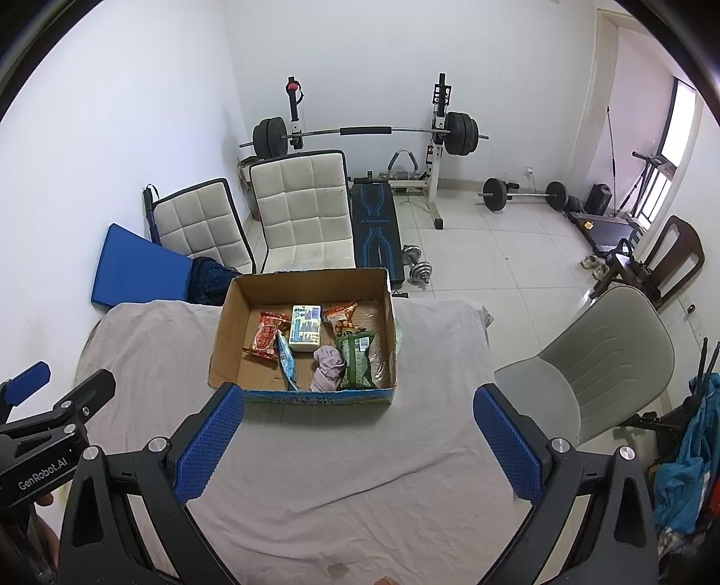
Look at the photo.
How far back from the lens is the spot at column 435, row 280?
It's roughly 1.623 meters from the lens.
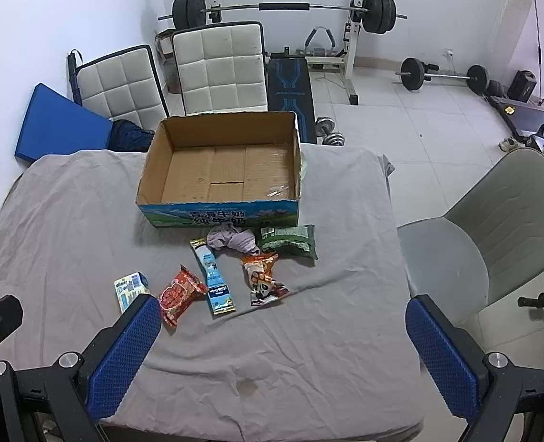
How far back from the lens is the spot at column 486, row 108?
It's roughly 2.032 meters from the lens.
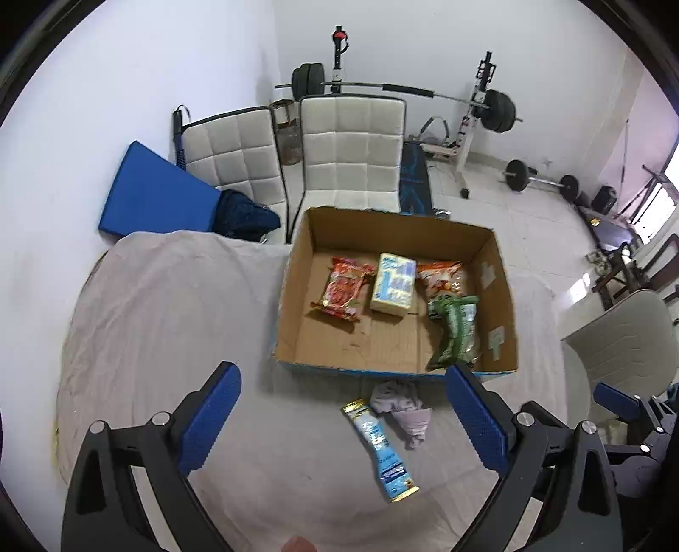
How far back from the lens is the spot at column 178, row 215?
It's roughly 0.718 meters from the lens.
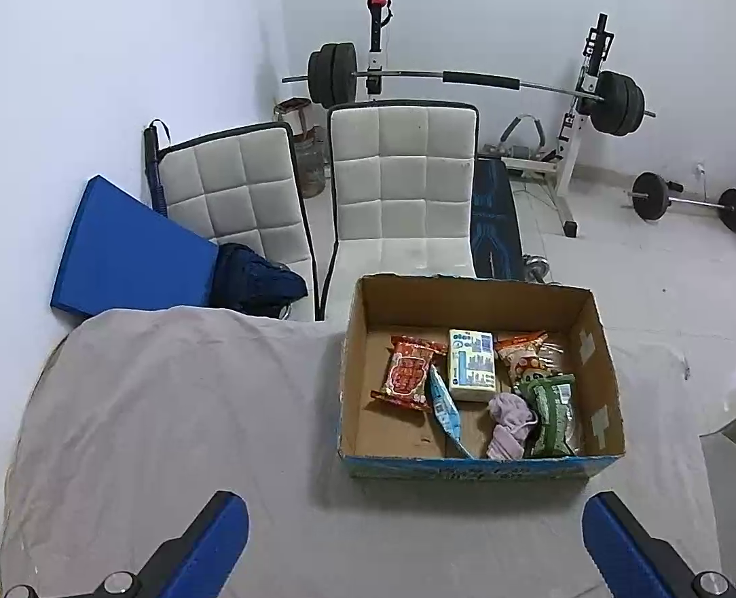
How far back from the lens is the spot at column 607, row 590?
It's roughly 0.359 meters from the lens.
